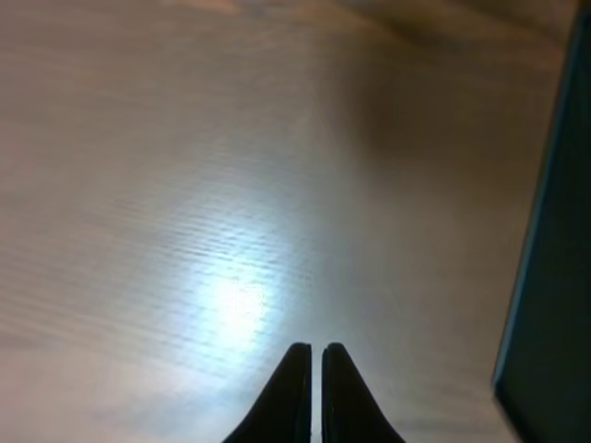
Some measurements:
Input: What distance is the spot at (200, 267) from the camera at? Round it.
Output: 20 cm.
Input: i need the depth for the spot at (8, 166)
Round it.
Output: 20 cm.
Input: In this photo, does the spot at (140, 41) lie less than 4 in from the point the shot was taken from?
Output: No.
